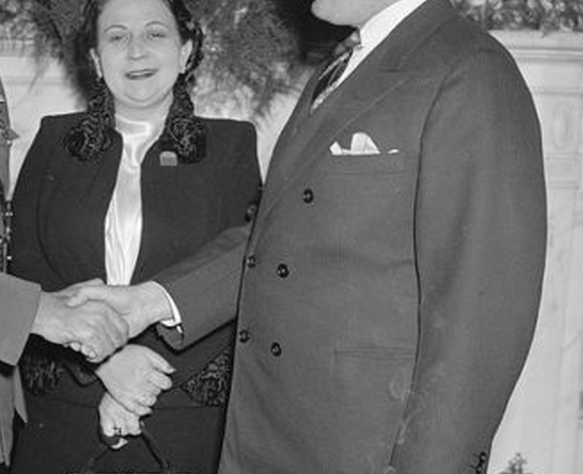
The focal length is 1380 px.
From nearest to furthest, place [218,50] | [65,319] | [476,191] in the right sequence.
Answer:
[476,191]
[65,319]
[218,50]

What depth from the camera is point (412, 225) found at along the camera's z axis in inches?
86.4

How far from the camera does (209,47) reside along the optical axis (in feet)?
12.4

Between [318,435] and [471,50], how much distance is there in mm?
665

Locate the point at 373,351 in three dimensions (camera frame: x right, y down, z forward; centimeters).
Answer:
(13, 18, 222)

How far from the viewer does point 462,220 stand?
210cm

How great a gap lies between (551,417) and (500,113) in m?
1.98

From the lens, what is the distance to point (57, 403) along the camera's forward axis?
2.92m

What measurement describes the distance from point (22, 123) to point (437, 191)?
204 cm

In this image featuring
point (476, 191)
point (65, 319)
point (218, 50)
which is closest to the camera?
point (476, 191)

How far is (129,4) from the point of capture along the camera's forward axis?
9.74 ft

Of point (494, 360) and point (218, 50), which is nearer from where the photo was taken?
point (494, 360)

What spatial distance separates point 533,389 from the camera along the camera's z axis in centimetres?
391

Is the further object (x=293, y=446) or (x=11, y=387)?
(x=11, y=387)

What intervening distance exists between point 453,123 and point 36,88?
2013 millimetres

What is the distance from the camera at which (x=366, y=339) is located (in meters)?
2.22

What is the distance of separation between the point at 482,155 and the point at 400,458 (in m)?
0.48

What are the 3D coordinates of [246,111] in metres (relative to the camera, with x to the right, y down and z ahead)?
(-0.13, -0.35, 3.91)

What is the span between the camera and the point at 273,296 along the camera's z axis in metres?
2.32

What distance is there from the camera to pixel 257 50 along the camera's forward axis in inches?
148

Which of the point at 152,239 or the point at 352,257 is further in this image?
the point at 152,239

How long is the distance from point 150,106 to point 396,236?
981 millimetres

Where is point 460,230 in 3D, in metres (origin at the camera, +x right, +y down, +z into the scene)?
(0.25, -0.01, 2.10)
